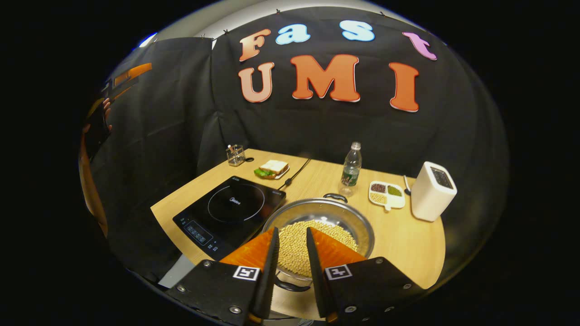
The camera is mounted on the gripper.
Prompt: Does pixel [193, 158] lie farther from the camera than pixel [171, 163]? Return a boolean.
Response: True

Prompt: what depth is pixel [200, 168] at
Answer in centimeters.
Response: 98.9 centimeters.

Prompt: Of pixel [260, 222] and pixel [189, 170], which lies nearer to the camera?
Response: Pixel [260, 222].

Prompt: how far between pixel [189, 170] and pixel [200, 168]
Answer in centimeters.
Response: 9.7 centimeters.

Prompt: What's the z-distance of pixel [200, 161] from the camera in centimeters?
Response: 98.7 centimeters.

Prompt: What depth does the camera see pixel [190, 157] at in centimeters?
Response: 92.5 centimeters.

